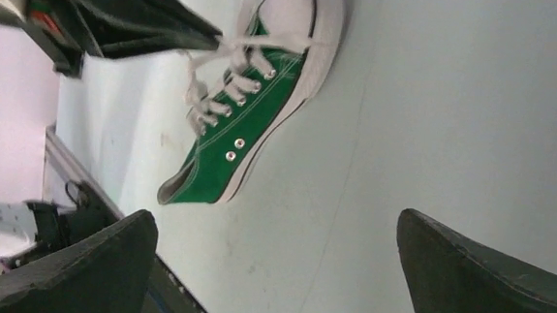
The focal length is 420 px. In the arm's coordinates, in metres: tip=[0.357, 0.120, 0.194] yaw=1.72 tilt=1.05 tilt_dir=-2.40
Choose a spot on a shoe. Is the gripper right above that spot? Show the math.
Shoe: at (283, 51)
Spot straight below the gripper: (471, 174)
Error right in the image: about -0.132 m
Error up in the image: about 0.095 m
Image right, in the arm's axes = (cos(yaw), sin(yaw)) = (cos(1.72), sin(1.72)) = (-0.149, 0.989)
Image up, in the arm's axes = (-sin(yaw), cos(yaw)) = (-0.989, -0.149)
Move = error right * image right + error up * image up = -0.132 * (-0.149, 0.989) + 0.095 * (-0.989, -0.149) = (-0.074, -0.145) m
New position = tip + move = (0.357, 0.120) + (-0.074, -0.145) = (0.283, -0.025) m
Distance to move = sqrt((-0.074)^2 + (-0.145)^2) = 0.163 m
Lined up (within 0.02 m)? 0.163 >= 0.02, so no
